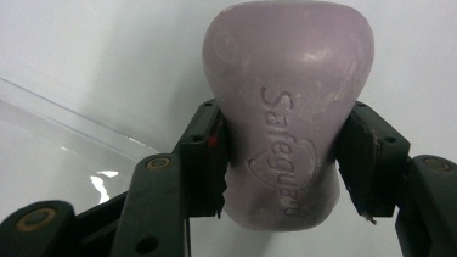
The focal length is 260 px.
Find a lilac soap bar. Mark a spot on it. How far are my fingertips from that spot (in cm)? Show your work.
Where the fingertips would meet: at (280, 128), depth ≈ 11.4 cm
Lilac soap bar: at (288, 49), depth ≈ 6.4 cm
Ahead = object depth - fingertip depth = 6.4 - 11.4 = -5.0 cm
Right of the fingertips ≈ -0.2 cm
Down from the fingertips ≈ -2.2 cm
Total distance = √(ahead² + right² + down²) = √((-5.0)² + (-0.2)² + (-2.2)²) = 5.5 cm
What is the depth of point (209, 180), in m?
0.071
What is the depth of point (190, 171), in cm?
7.1
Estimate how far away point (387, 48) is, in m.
0.132
